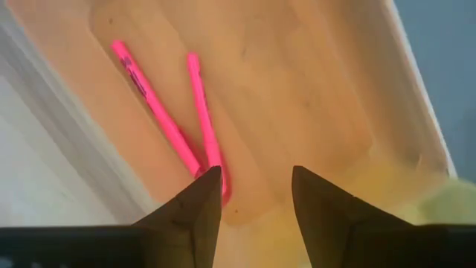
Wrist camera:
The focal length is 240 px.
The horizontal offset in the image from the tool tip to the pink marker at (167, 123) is 69 mm to the left.
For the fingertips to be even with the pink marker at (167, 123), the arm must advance 101 mm.
